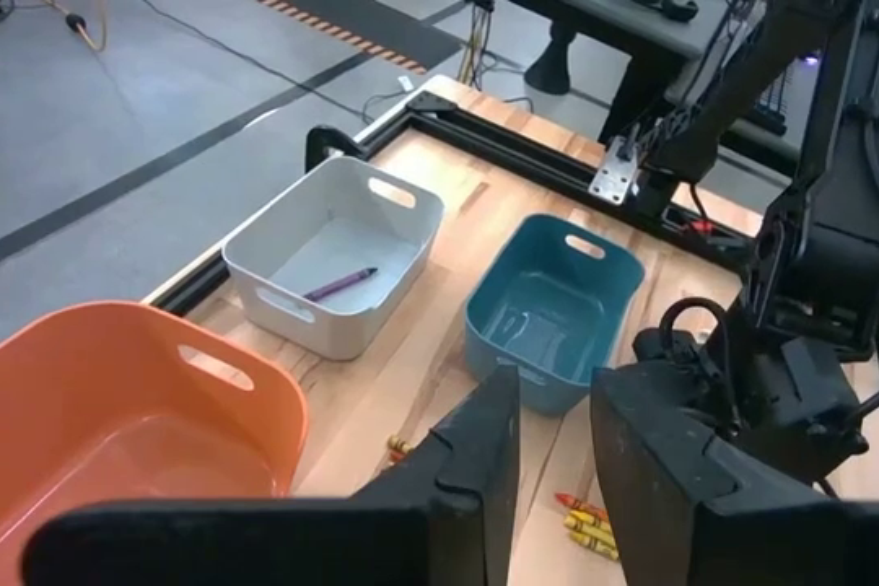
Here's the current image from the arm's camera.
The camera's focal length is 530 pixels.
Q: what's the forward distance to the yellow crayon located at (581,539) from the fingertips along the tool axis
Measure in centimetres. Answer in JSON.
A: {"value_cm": 24.4}
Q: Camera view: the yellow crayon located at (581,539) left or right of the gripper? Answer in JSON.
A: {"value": "right"}
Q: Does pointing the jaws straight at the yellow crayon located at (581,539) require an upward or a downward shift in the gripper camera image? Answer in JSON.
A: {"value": "down"}
